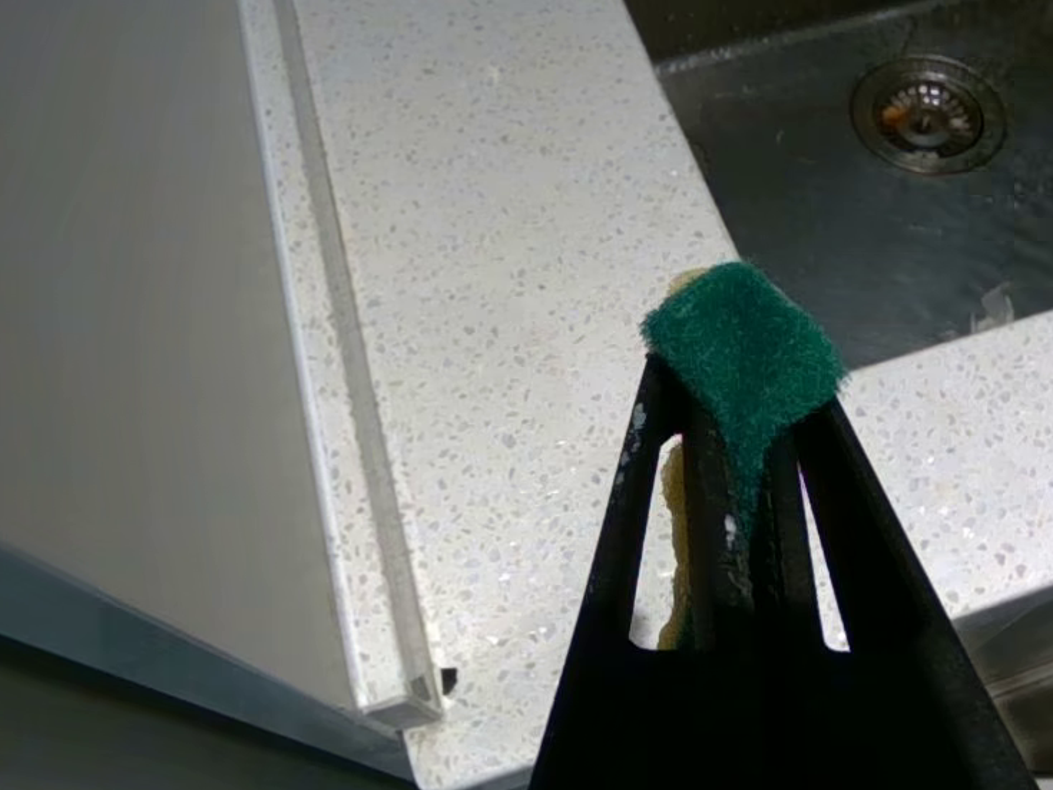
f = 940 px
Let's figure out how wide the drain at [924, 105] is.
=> 11.7 cm
